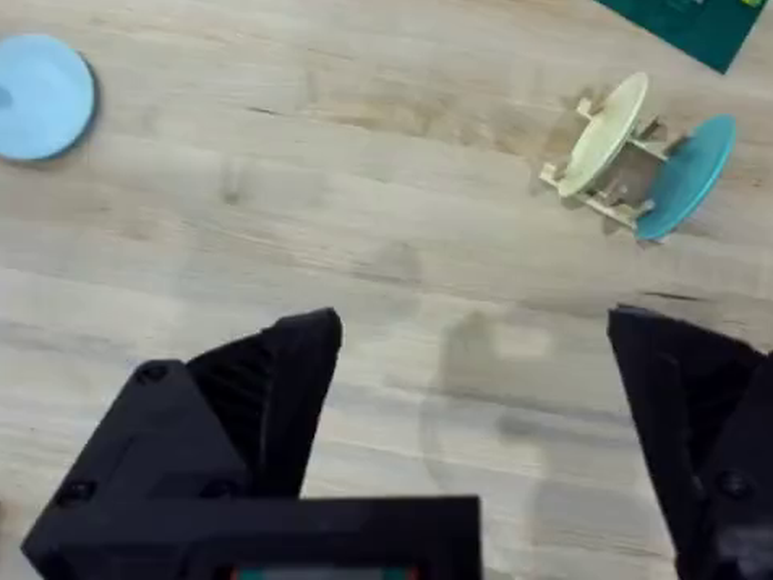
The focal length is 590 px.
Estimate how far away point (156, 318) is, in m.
0.53
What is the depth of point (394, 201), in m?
0.54
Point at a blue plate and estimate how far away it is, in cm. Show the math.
Pixel: (31, 96)
Endpoints: (31, 34), (31, 161)
Size in the image = 161 − 34 = 127 px
True size ≈ 11.8 cm
Distance from the camera = focal length × true size ÷ size in the image = 590 × 11.8 ÷ 127 = 54.8 cm
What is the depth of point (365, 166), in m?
0.54
